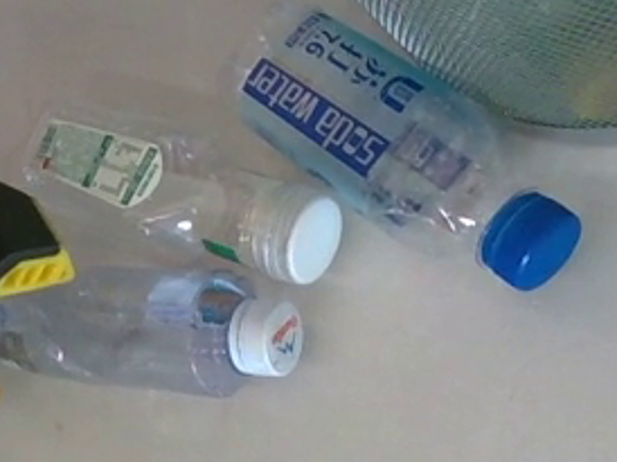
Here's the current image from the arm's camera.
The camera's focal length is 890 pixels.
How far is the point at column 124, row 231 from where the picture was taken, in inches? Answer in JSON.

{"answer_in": 15.6}

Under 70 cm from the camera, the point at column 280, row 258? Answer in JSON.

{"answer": true}

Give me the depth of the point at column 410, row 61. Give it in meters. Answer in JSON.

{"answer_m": 0.362}

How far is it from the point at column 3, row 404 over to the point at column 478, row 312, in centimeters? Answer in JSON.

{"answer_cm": 26.5}

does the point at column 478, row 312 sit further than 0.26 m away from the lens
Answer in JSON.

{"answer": true}

